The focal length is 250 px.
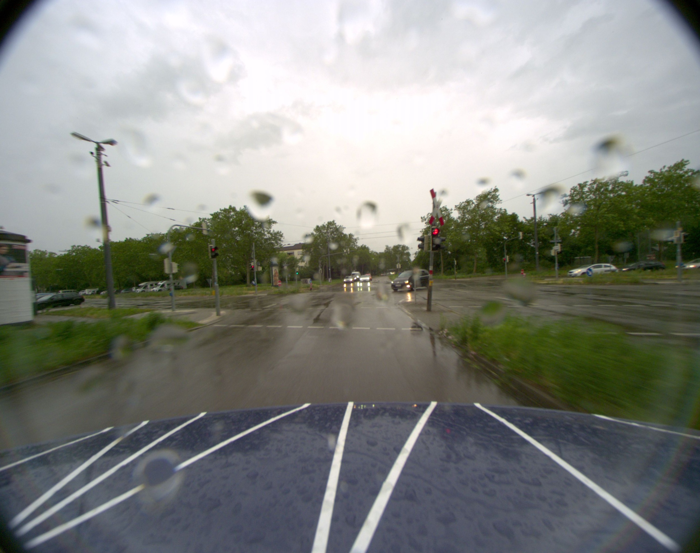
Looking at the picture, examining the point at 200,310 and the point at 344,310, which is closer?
the point at 344,310

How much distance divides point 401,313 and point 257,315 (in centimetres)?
642

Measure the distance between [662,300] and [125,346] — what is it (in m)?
17.8

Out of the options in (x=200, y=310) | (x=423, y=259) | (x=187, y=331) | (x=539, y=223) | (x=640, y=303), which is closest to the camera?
(x=187, y=331)

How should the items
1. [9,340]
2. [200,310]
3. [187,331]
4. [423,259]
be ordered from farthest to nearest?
[423,259] → [200,310] → [187,331] → [9,340]

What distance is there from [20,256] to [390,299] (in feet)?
56.7

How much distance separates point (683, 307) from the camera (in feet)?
26.7

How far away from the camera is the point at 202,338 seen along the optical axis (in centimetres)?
710

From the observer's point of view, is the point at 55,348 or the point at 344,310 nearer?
the point at 55,348

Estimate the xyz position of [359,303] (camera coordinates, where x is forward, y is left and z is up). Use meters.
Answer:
(13.40, -0.47, -1.33)

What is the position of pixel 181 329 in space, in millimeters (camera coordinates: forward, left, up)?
(7886, 5452, -1609)

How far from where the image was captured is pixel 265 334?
7.29m

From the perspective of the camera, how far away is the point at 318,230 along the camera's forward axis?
5710 centimetres

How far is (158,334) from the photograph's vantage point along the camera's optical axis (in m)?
6.79

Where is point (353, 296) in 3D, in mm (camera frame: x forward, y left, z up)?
(18081, -117, -1267)

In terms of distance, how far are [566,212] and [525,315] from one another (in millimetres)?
41481

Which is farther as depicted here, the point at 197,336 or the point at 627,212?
the point at 627,212

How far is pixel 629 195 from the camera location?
32.1 m

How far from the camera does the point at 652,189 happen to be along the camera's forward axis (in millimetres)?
32255

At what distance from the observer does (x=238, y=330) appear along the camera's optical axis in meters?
8.12

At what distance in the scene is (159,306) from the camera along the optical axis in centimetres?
1915

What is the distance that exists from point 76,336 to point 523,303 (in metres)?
15.0

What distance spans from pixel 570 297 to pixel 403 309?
799 cm
